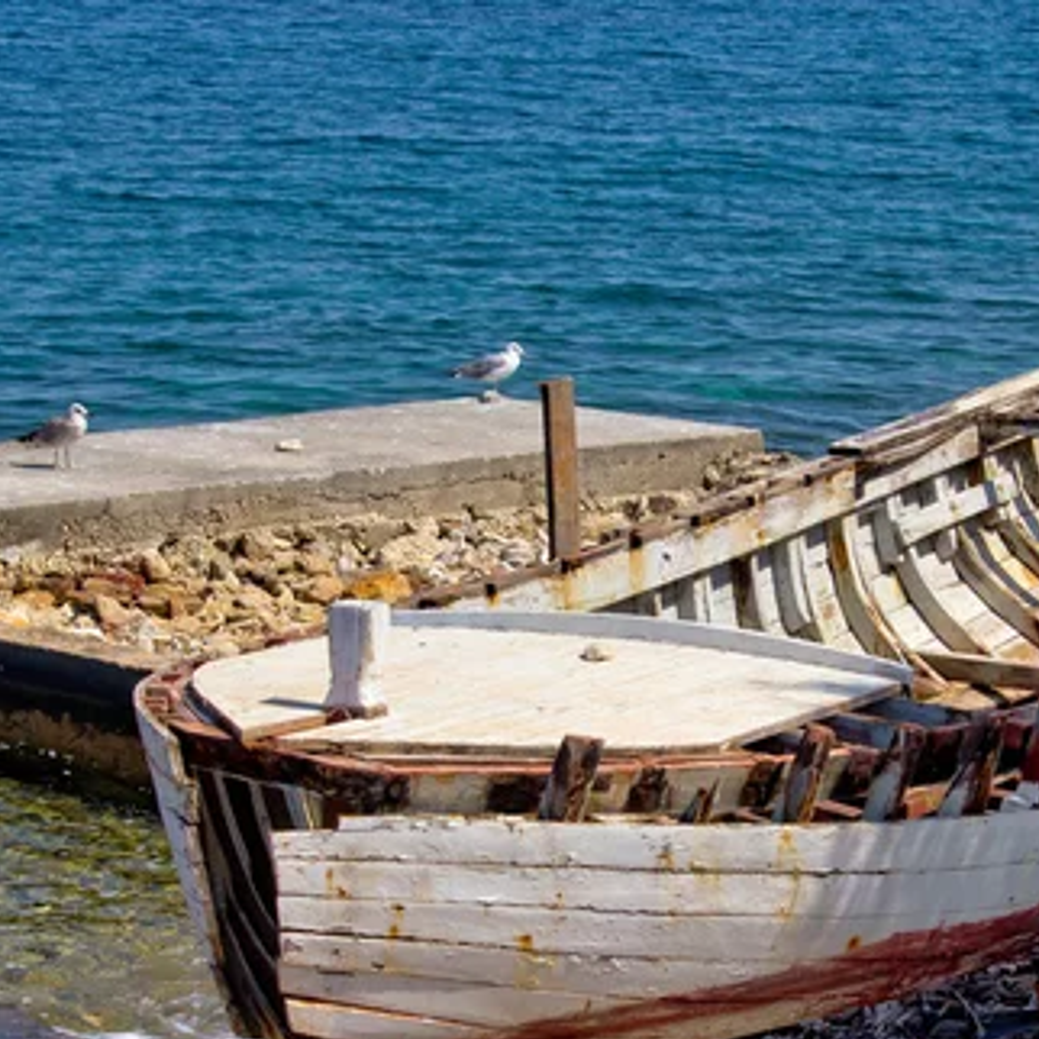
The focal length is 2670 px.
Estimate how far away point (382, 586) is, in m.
16.969
